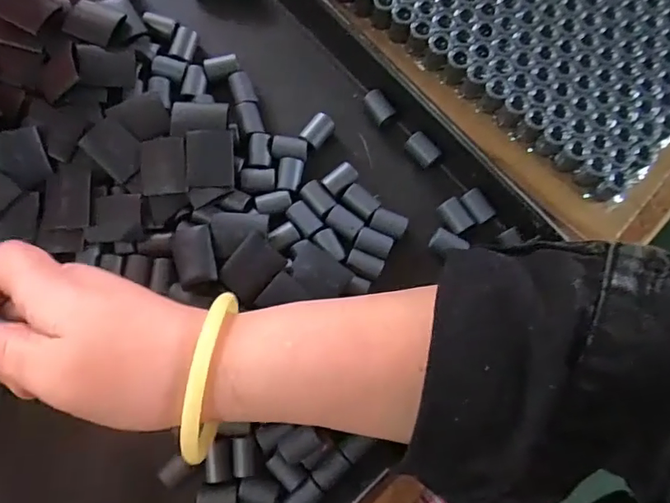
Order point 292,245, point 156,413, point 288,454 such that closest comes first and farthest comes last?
point 156,413, point 288,454, point 292,245

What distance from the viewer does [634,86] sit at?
0.303 meters

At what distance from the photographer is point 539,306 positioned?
20.5cm

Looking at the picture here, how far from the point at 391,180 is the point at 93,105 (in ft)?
0.580

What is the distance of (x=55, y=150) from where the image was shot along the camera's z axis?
0.286 meters

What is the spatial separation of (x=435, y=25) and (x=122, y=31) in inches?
7.27

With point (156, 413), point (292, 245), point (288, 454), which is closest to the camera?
point (156, 413)

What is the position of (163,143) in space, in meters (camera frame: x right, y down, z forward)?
(-0.096, -0.061, 0.289)

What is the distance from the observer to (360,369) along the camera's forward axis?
203 mm

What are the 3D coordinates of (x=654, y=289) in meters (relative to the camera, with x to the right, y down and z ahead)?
(0.129, 0.015, 0.208)

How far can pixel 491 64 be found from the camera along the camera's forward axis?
304 millimetres

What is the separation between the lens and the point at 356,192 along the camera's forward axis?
297mm

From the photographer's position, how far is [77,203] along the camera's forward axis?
28.0cm

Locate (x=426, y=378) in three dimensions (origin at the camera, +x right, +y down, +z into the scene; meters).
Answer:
(0.036, 0.050, 0.200)

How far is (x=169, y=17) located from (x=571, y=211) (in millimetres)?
270

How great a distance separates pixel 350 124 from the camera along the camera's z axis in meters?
0.317

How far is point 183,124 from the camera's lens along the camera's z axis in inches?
11.45

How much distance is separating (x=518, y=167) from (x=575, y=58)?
2.83 inches

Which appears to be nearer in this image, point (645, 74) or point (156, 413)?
point (156, 413)

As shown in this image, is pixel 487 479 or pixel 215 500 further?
pixel 215 500

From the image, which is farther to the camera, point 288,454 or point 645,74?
point 645,74

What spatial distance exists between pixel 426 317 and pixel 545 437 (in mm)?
64

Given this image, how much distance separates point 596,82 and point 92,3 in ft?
0.989
